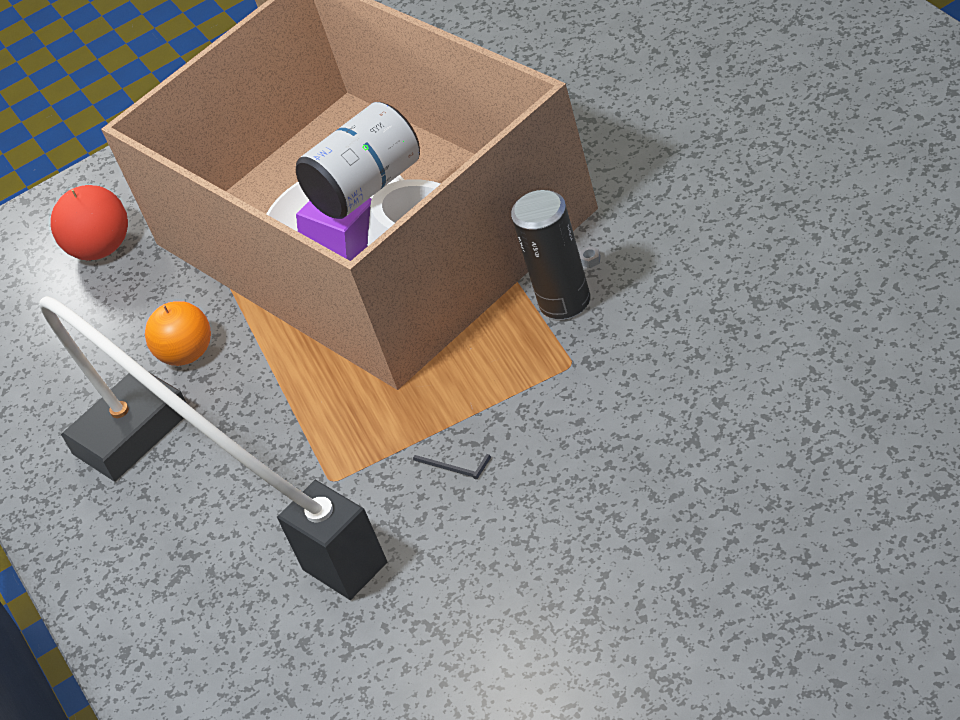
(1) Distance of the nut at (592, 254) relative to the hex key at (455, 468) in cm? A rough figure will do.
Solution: Approximately 30 cm
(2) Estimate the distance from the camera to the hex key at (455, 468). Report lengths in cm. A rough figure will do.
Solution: Approximately 187 cm
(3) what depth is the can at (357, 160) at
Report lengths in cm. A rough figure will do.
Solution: Approximately 196 cm
